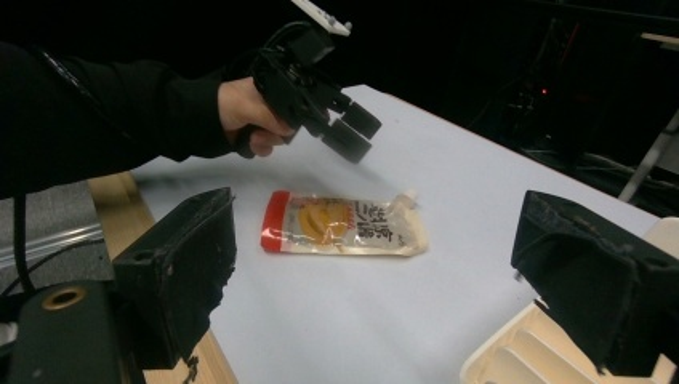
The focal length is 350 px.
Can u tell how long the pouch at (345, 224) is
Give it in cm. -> 17.0
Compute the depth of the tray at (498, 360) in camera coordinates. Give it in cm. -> 22.3
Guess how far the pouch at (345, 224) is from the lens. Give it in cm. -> 34.9
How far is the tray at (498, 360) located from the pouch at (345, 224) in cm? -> 17.6
